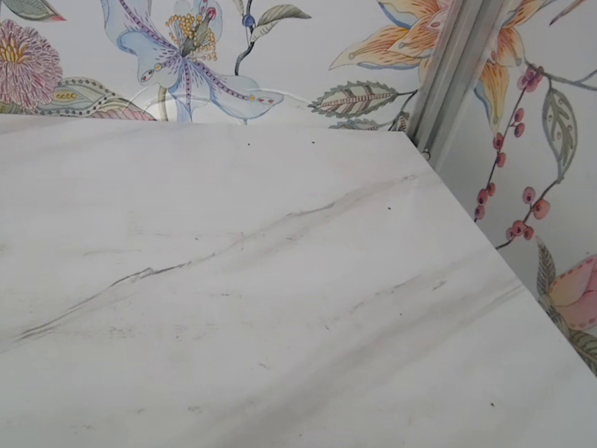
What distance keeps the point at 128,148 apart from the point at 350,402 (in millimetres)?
295

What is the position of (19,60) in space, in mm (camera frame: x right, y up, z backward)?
(-295, 161, -449)

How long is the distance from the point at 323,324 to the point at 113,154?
0.808ft

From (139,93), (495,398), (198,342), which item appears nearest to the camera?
(198,342)

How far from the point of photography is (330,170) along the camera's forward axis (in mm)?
467

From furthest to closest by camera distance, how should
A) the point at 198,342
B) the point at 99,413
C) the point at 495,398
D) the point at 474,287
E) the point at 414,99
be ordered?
1. the point at 414,99
2. the point at 474,287
3. the point at 495,398
4. the point at 198,342
5. the point at 99,413

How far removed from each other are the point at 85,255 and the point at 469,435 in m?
0.263

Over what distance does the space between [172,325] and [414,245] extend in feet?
0.694

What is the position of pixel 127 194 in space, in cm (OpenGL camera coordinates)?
(-14.5, 2.3, -37.3)

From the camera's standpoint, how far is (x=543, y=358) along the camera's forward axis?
33.6cm

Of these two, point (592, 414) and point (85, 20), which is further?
point (85, 20)

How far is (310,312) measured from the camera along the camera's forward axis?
319mm

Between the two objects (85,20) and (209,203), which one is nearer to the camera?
(209,203)

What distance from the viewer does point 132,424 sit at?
0.231m

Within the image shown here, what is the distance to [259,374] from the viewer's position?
10.74 inches

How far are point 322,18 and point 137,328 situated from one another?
376mm

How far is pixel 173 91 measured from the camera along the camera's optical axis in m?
0.513

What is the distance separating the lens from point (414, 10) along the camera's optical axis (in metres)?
0.528

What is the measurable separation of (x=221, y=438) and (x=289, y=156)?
288 mm

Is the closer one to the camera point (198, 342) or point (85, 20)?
point (198, 342)

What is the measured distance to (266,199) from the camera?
408 millimetres

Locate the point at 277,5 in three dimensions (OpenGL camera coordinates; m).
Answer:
(-0.026, 0.214, -0.493)

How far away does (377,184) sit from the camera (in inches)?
18.23
